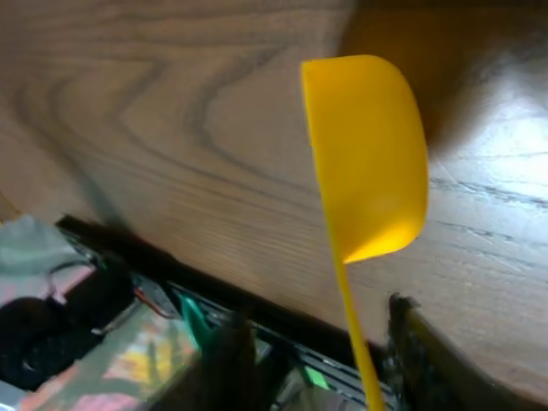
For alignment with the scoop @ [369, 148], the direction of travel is right.
